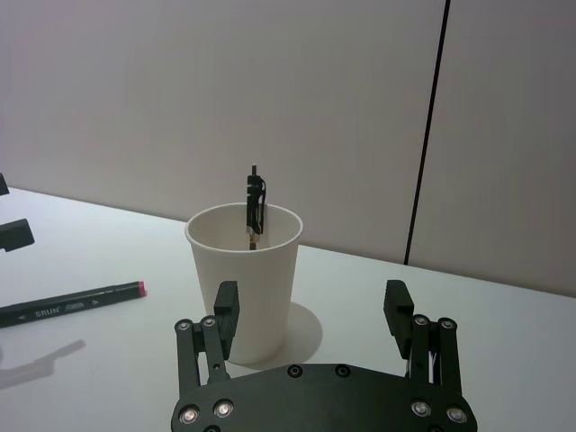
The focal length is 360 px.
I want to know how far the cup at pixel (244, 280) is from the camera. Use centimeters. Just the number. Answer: 24.2
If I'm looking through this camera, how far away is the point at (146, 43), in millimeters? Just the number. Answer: 452
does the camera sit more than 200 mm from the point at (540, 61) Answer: yep
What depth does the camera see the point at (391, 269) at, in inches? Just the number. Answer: 16.8
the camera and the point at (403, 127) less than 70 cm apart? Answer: yep
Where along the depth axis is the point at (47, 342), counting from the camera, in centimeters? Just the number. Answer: 30.6
